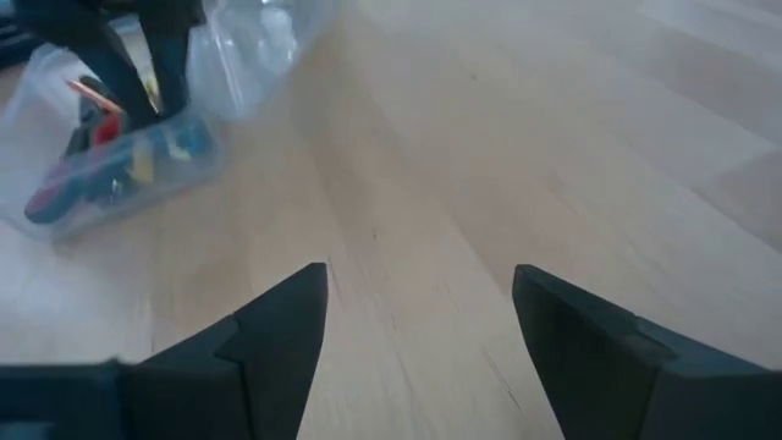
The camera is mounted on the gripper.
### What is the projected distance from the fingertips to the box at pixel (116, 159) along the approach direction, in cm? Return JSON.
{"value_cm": 11.6}

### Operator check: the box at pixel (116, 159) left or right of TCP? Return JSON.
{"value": "left"}

